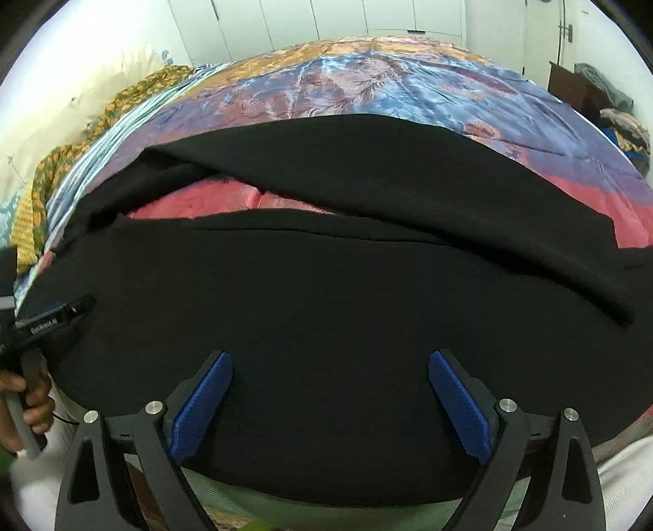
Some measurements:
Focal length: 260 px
Depth of pixel [259, 202] from the viewer, in mm?
=> 200 mm
Answer this for the image: pixel [360, 134] closer to the camera than pixel [488, 168]? Write 1 for yes and 0 for no.
=> 0
Depth of pixel [181, 153] from the viewer, in mm?
=> 287 mm
please estimate depth for pixel [220, 236]
I need it in mm.
=> 172 mm
Report the point-to-point distance between pixel [488, 168] and pixel [360, 134]. I need it in mm.
=> 119 mm
